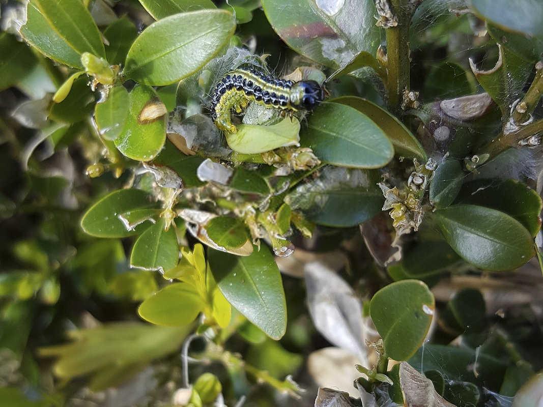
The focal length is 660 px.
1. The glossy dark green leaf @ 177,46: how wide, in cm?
Roughly 1.0 centimetres
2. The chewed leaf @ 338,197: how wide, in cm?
Roughly 1.1 centimetres
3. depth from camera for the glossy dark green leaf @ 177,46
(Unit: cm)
Roughly 10.6 centimetres
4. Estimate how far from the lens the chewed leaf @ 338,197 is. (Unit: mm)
Roughly 127 millimetres
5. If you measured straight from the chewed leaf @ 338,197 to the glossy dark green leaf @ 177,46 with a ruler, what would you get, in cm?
Roughly 4.2 centimetres
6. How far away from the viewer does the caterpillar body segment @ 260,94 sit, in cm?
Roughly 11.7 centimetres
